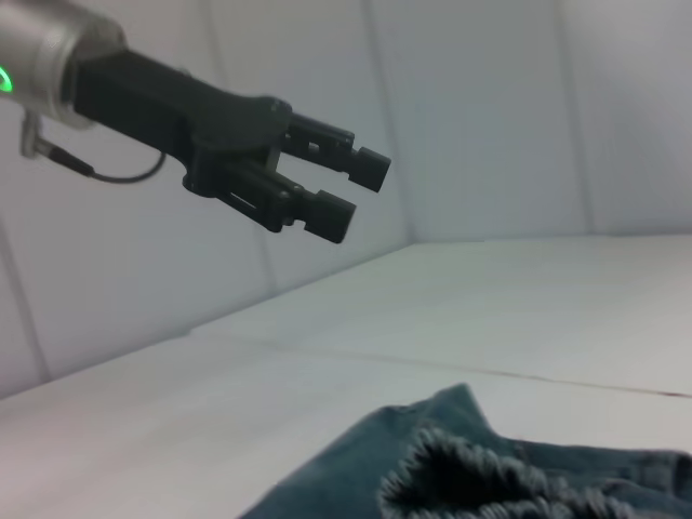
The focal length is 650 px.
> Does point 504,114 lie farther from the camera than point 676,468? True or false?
true
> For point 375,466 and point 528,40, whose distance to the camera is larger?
point 528,40
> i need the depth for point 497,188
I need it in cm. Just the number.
114.8
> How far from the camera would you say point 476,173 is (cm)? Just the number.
116.4
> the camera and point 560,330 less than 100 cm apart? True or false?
true
